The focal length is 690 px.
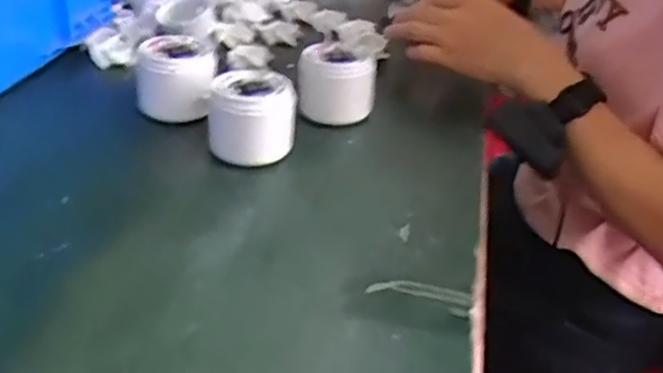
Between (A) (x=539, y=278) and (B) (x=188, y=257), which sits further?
(A) (x=539, y=278)

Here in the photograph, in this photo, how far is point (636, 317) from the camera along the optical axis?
2.168ft

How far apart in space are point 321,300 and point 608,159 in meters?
0.270

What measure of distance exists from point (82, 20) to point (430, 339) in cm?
44.8

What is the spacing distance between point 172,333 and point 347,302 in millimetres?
95

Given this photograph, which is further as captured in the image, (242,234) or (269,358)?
(242,234)

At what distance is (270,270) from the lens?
0.395m

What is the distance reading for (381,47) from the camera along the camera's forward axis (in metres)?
0.639

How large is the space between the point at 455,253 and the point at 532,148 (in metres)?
0.161

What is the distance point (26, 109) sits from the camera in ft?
1.795

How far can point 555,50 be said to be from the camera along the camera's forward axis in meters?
0.611

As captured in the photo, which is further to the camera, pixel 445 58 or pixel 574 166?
pixel 445 58

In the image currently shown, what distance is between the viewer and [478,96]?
62.3 centimetres

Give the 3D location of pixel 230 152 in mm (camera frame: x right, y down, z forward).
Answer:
(-70, -24, 478)

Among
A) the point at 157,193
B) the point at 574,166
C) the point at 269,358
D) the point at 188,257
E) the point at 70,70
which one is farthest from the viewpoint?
the point at 70,70

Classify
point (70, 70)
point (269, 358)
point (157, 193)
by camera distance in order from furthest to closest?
point (70, 70) → point (157, 193) → point (269, 358)

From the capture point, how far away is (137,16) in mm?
676

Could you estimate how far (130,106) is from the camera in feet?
1.780

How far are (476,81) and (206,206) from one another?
0.998 feet

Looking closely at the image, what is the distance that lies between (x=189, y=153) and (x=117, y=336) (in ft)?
0.616

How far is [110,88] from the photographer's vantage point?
57.6 centimetres

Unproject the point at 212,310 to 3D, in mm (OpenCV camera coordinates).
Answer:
(-62, 64, 359)

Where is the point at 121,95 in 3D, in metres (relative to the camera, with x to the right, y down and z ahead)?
(-0.170, -0.074, 0.561)
